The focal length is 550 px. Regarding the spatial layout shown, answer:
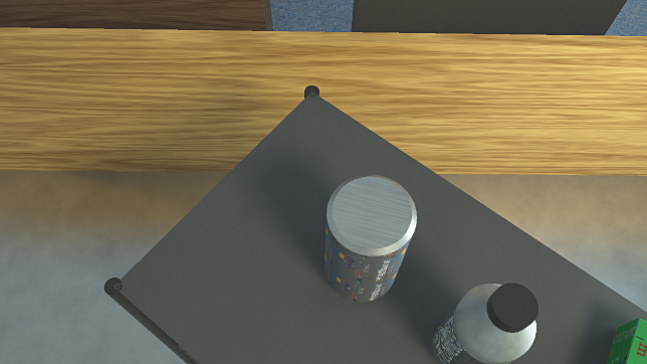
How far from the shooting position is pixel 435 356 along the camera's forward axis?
0.46 metres

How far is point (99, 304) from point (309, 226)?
1.973 ft

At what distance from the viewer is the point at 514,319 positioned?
0.35m

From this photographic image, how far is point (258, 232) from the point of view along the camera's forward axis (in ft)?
1.70

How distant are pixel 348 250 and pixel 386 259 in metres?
0.03

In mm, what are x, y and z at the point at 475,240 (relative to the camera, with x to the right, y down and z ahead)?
(145, 56, 517)

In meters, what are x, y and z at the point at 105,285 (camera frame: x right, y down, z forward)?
(-0.196, 0.093, 0.492)

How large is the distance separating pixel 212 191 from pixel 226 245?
0.06m

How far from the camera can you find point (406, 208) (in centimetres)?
39.7

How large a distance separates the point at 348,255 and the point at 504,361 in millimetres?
131

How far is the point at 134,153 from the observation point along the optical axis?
102.6 centimetres

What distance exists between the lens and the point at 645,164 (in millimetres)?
1057

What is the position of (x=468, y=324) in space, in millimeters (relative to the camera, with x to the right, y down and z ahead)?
(101, 99, 377)

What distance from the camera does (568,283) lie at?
49.8 cm

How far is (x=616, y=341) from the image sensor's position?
465 mm

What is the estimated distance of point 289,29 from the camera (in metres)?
2.31
